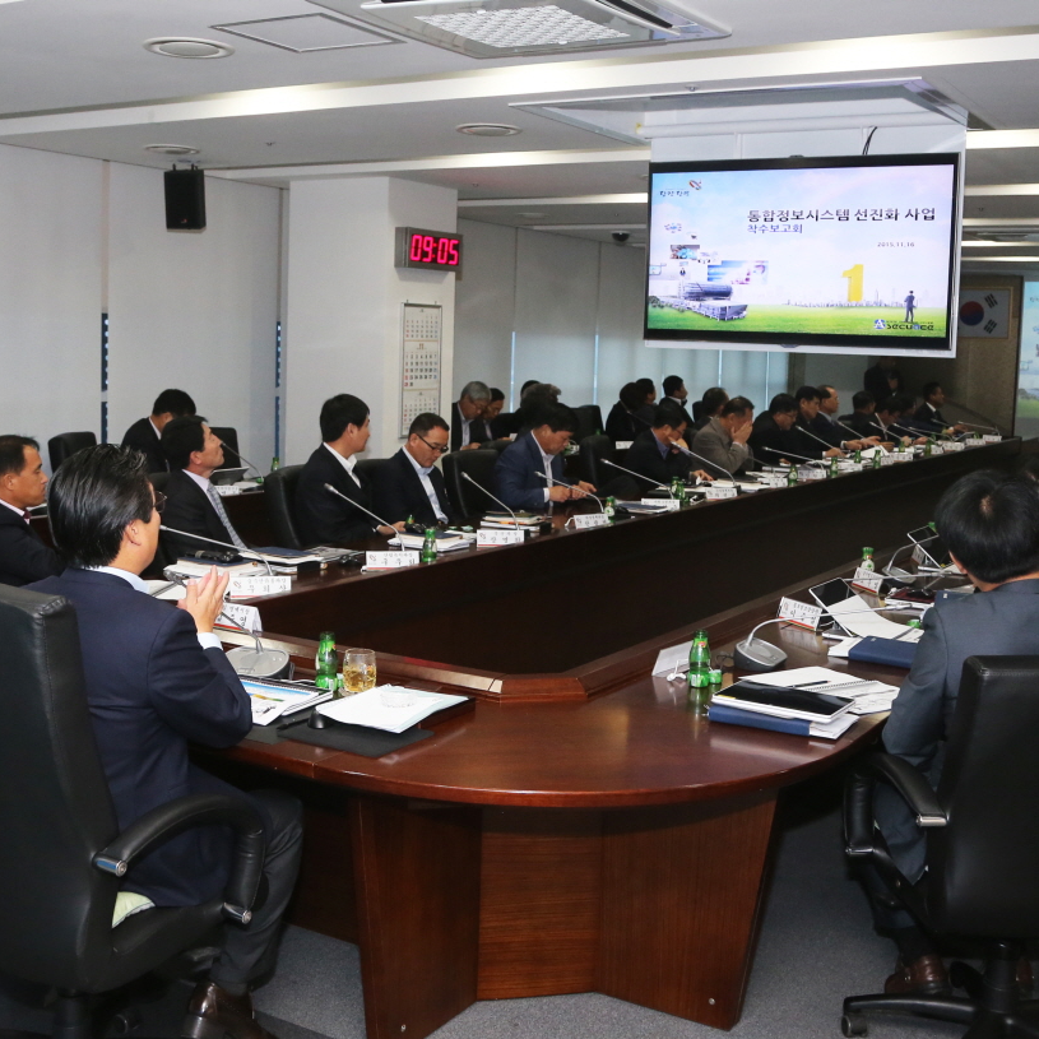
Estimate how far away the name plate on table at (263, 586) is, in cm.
365.2
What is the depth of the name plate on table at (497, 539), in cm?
482.8
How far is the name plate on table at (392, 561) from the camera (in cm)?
418.4
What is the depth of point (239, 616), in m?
3.166
